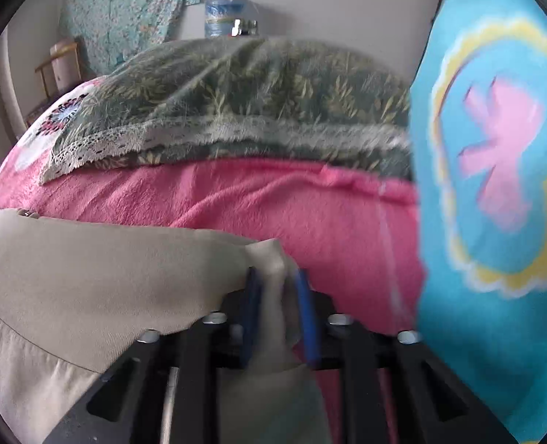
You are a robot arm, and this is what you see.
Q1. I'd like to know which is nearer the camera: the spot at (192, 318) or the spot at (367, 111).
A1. The spot at (192, 318).

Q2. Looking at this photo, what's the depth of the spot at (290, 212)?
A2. 140 millimeters.

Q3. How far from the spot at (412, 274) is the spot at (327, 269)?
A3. 65 millimeters.

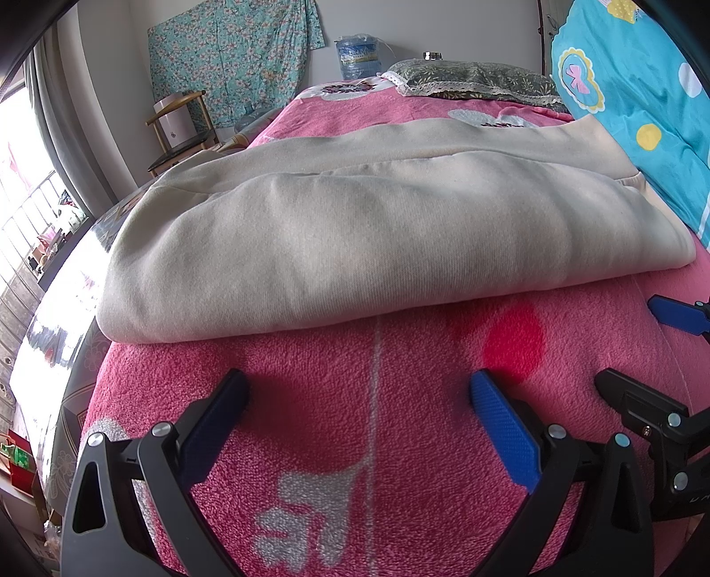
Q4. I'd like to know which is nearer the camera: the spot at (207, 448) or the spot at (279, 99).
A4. The spot at (207, 448).

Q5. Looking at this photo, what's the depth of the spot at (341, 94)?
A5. 580 millimeters.

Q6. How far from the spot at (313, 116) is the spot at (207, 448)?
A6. 621 millimeters.

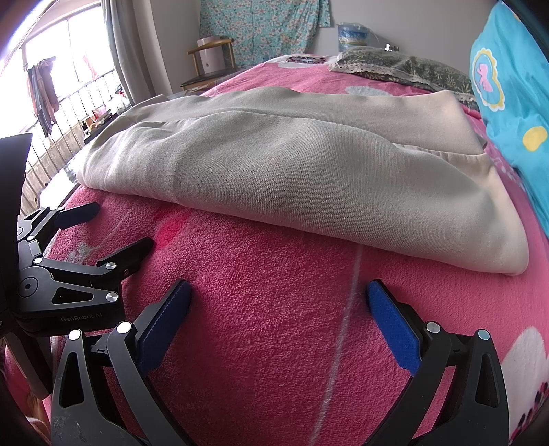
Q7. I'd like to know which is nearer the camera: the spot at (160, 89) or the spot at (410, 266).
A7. The spot at (410, 266).

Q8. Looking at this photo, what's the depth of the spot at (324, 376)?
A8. 71 millimeters.

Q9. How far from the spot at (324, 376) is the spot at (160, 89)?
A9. 3277 millimeters.

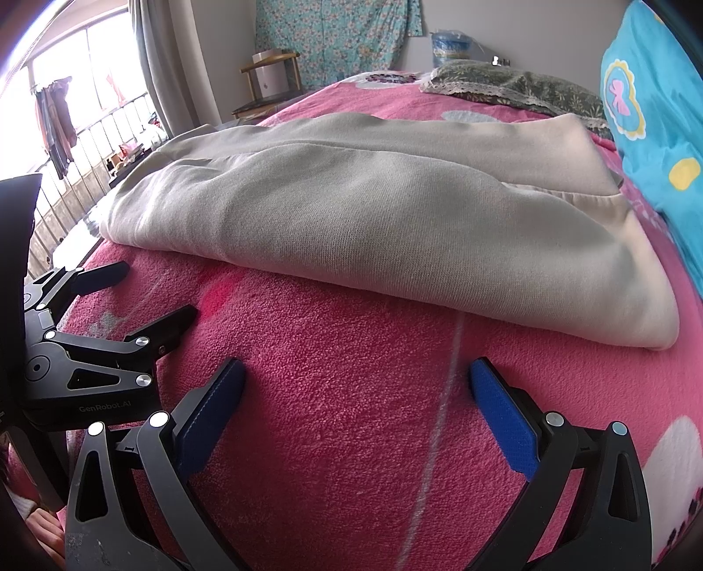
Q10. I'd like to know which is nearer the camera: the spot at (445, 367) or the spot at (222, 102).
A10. The spot at (445, 367).

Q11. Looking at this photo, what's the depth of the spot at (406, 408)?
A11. 86 millimeters.

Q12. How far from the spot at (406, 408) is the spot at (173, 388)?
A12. 99 millimeters.

